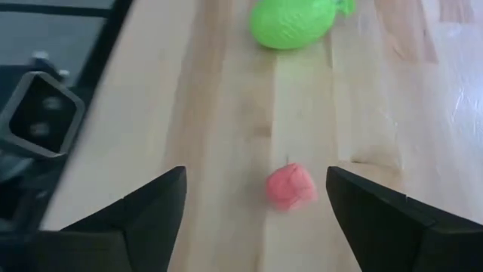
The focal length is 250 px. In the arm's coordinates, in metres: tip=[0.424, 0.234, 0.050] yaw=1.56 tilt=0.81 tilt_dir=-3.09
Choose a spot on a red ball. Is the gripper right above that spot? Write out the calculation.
Red ball: at (290, 185)
Where the gripper would land: (261, 200)
Offset right in the picture ≈ 0.017 m
Offset up in the picture ≈ 0.004 m
Picture right, in the arm's axes = (cos(yaw), sin(yaw)) = (cos(1.56), sin(1.56)) = (0.011, 1.000)
Picture up, in the arm's axes = (-sin(yaw), cos(yaw)) = (-1.000, 0.011)
Move = offset right × picture right + offset up × picture up = 0.017 × (0.011, 1.000) + 0.004 × (-1.000, 0.011) = (-0.004, 0.017) m
Target = tip + move = (0.424, 0.234) + (-0.004, 0.017) = (0.420, 0.251) m
Distance to move = √((-0.004)² + 0.017²) = 0.017 m
Lined up (within 0.02 m)? 0.017 < 0.02, so yes
